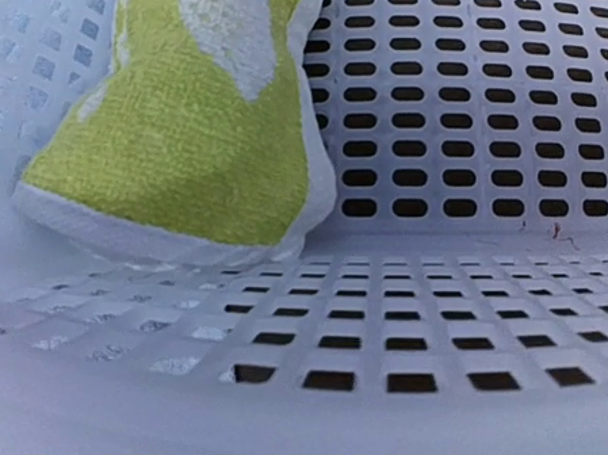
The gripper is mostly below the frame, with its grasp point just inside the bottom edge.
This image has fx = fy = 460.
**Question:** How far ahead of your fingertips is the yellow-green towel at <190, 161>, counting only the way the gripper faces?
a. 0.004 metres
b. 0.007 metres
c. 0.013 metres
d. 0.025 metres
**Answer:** d.

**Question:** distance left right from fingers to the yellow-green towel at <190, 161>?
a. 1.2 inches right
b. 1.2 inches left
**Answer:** b.

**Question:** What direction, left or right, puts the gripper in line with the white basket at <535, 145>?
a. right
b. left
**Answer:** a.

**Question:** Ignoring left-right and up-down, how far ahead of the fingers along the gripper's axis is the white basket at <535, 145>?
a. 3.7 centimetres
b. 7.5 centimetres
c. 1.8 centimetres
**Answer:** b.

